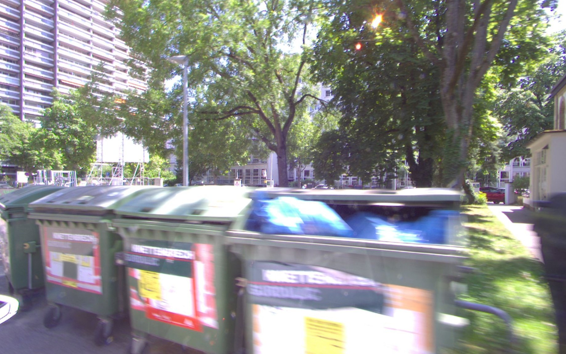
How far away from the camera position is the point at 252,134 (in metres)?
17.5

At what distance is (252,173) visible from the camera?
188ft

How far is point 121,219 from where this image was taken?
2570mm

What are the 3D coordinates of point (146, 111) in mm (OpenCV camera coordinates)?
(-4813, -2220, 10803)

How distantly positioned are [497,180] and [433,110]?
5036cm

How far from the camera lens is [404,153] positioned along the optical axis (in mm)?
13853

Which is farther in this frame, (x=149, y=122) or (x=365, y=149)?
(x=365, y=149)

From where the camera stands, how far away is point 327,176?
56.3 ft

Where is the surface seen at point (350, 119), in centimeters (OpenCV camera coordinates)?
(406, -332, 1823)

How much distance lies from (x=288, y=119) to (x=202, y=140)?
22.6 ft

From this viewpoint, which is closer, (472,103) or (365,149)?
(472,103)

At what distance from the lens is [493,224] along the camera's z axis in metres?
10.9

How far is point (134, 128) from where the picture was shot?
13.1 meters

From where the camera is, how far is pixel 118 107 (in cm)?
1021

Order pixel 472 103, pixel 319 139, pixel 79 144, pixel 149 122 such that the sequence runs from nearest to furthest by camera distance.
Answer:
pixel 472 103
pixel 149 122
pixel 319 139
pixel 79 144

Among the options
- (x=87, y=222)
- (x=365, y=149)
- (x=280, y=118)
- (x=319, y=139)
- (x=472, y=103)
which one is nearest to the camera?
(x=87, y=222)

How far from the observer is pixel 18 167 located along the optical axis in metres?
61.6

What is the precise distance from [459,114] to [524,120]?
2793 cm

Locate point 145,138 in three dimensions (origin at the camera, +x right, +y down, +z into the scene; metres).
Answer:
(-5.84, -1.56, 13.03)

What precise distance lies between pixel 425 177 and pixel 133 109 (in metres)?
13.8

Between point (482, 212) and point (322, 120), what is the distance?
11097 millimetres

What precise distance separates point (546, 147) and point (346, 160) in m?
9.60

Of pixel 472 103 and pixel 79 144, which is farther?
pixel 79 144
